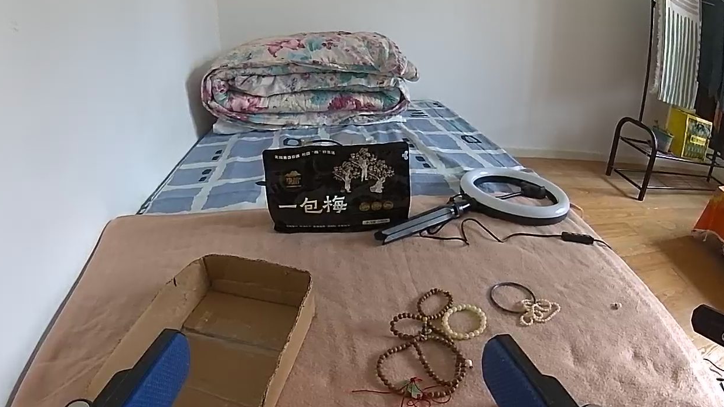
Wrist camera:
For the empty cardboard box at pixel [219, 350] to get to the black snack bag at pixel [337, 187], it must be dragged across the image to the right.
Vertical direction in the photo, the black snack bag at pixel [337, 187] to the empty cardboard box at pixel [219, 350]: down.
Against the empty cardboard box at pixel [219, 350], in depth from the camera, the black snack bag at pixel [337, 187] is farther.
